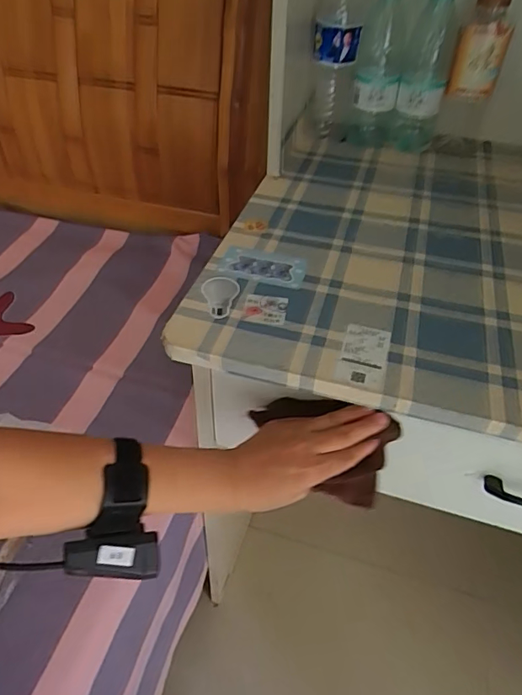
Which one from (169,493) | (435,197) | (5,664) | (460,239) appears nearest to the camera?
(169,493)

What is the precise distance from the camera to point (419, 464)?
19.54 inches

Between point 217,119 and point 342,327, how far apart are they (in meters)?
0.52

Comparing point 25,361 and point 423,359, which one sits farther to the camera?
point 25,361

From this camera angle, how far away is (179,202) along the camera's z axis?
90.5cm

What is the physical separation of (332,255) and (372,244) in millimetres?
53

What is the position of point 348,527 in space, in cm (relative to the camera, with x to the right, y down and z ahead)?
(18.2, 37.2, 104.5)

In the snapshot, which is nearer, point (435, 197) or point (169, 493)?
point (169, 493)

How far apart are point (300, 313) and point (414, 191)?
30.0 centimetres

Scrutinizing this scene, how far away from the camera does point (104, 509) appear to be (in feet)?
1.22

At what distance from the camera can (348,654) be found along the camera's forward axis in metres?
0.92

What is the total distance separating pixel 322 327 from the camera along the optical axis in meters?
0.45

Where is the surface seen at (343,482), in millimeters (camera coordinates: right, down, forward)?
(72, 117, 438)

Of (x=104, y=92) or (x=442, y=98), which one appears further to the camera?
(x=104, y=92)

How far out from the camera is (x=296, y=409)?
18.69 inches

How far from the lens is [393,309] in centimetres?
47.4

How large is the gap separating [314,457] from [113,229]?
728 millimetres

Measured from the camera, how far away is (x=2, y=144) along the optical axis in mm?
925

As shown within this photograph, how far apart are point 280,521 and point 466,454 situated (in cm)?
64.8

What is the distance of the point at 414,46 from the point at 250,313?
0.49 meters

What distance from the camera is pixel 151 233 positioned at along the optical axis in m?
0.96

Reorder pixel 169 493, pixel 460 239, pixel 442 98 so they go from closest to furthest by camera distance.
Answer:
pixel 169 493 → pixel 460 239 → pixel 442 98

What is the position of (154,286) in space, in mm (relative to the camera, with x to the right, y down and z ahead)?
(-184, -106, 851)
